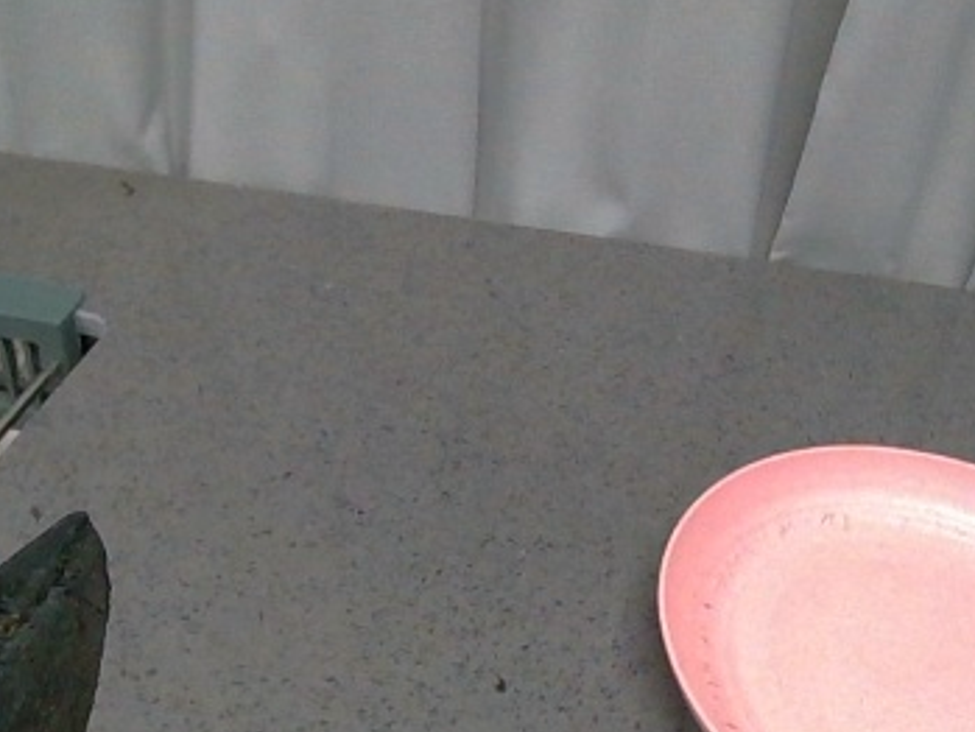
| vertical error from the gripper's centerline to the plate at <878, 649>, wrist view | 269 mm down |
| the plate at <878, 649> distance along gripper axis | 253 mm |
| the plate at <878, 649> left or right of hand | right |
